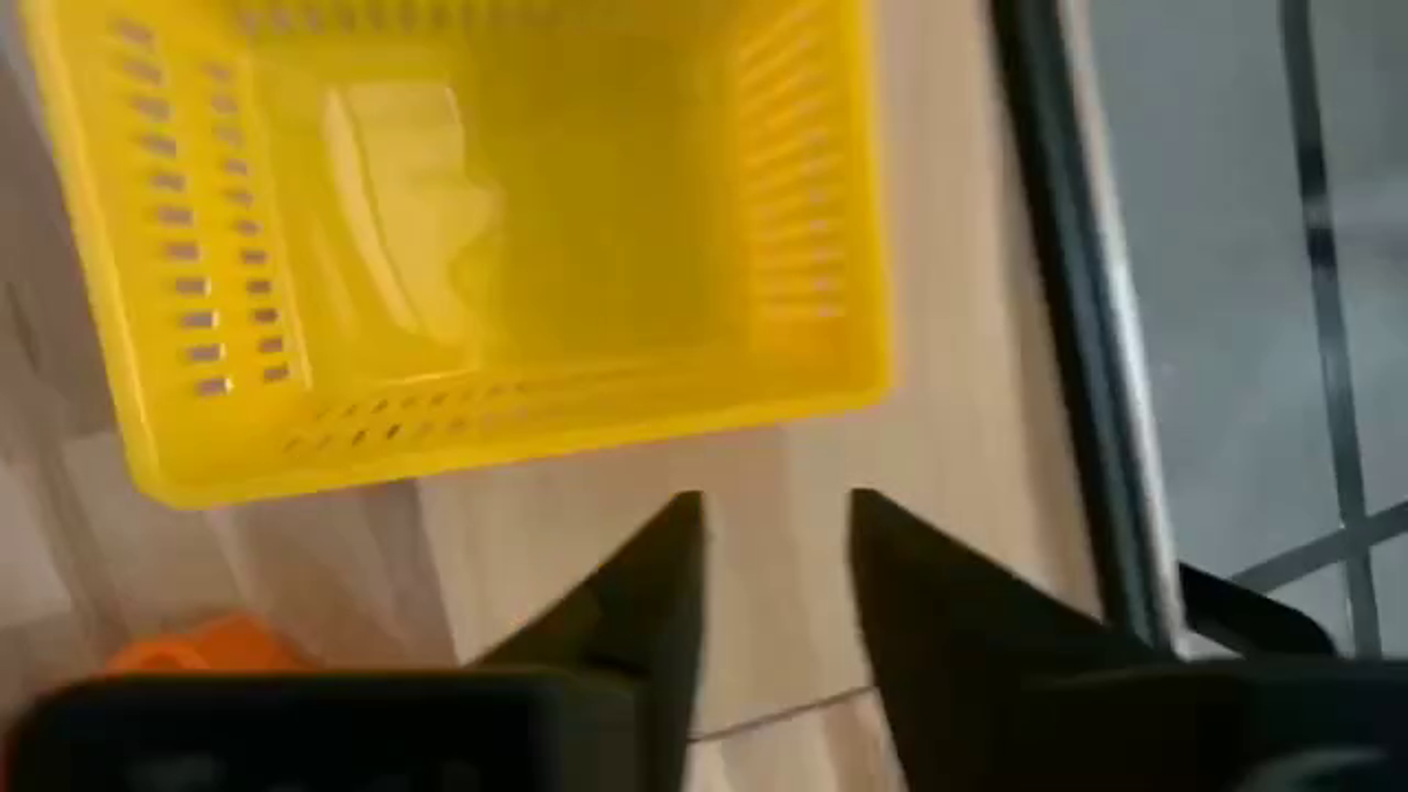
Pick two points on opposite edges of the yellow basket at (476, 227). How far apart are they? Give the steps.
Actual span ≈ 15.6 cm
Edge pixels: (84, 255), (875, 203)
Span in pixels = √((875 - 84)² + (255 - 203)²) = 793 px
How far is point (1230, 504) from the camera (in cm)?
143.7
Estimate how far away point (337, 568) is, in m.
0.239
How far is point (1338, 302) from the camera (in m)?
1.447
